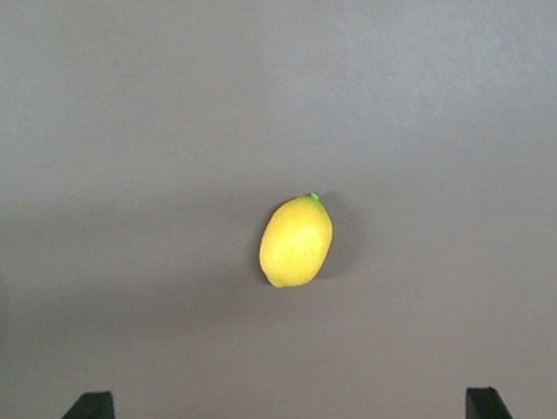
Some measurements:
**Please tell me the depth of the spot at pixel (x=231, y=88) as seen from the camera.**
about 577 millimeters

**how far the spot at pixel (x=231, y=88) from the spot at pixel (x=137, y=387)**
about 319 millimeters

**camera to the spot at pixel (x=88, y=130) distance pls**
about 597 millimeters

